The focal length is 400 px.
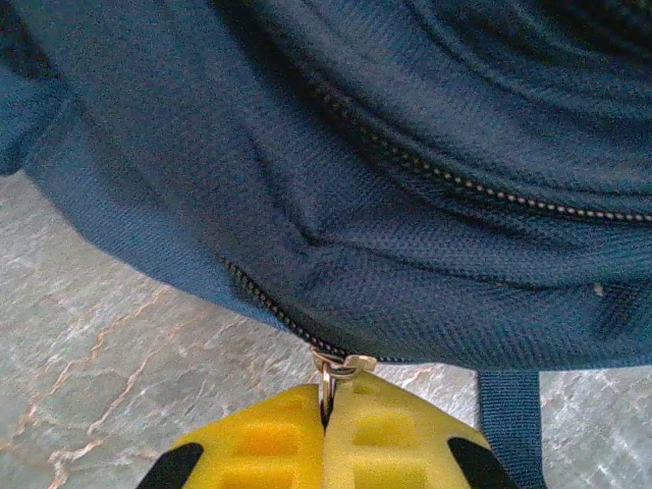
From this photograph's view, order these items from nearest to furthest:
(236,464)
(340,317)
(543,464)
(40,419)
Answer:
(236,464) → (340,317) → (40,419) → (543,464)

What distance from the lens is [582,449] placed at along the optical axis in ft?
0.489

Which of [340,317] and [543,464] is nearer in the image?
[340,317]

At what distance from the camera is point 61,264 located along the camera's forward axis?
123 millimetres

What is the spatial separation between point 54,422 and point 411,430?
4.31 inches

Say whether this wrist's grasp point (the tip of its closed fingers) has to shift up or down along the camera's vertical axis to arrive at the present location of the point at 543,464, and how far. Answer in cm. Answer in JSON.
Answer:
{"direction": "down", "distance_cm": 4.6}

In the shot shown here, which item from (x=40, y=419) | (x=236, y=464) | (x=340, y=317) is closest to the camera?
(x=236, y=464)

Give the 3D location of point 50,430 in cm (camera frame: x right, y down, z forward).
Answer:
(-8.0, 5.5, 11.8)

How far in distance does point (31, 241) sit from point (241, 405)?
0.083 meters

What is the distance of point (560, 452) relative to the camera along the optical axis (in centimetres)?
14.7

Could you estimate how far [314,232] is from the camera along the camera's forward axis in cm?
9.0

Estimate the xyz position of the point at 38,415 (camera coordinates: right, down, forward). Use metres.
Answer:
(-0.084, 0.050, 0.118)

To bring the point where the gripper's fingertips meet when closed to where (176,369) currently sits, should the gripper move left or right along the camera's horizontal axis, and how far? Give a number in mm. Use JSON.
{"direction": "left", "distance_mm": 47}

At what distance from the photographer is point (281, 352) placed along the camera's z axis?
133 millimetres

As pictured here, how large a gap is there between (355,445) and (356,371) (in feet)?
0.087

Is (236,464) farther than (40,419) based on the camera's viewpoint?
No

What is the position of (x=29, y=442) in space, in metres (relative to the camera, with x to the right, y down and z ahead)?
(-0.086, 0.058, 0.116)

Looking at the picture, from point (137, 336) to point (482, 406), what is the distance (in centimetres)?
12.1

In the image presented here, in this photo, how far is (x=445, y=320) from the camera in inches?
3.52

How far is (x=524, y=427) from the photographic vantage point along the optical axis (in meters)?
0.144

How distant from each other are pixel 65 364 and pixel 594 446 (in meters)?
0.188

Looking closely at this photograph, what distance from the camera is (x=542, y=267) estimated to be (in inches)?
3.74

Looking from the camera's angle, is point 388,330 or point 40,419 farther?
point 40,419

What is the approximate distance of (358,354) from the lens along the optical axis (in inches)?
3.61

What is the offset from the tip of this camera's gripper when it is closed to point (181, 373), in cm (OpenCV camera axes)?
(-4.5, 0.6, 3.3)

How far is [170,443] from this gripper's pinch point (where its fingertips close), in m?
0.062

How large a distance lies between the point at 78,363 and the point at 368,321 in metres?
0.093
